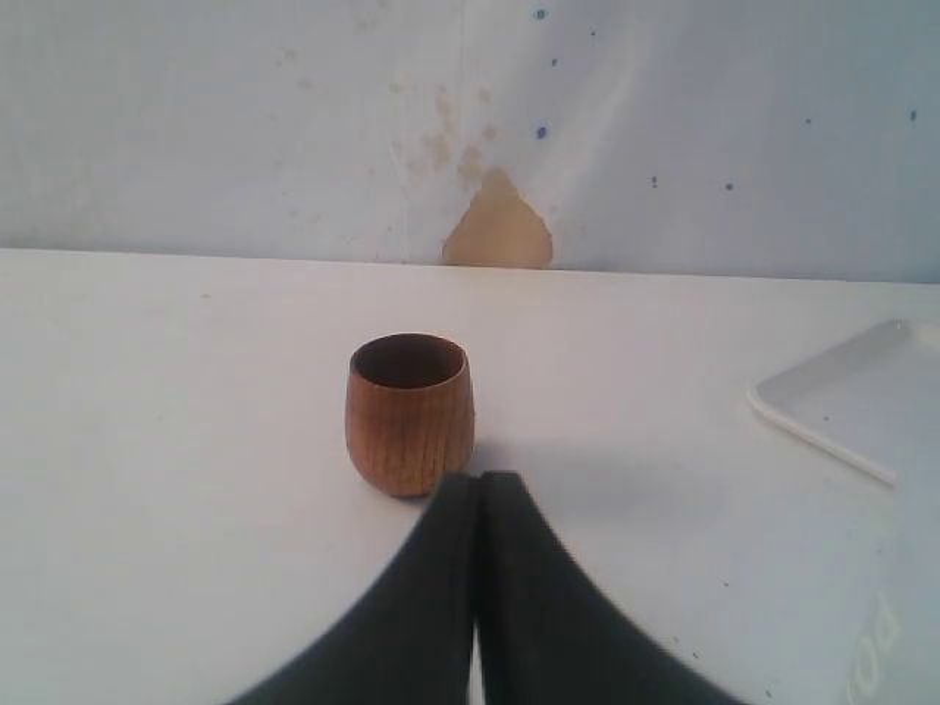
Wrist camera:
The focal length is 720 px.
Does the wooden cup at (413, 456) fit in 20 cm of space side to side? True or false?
true
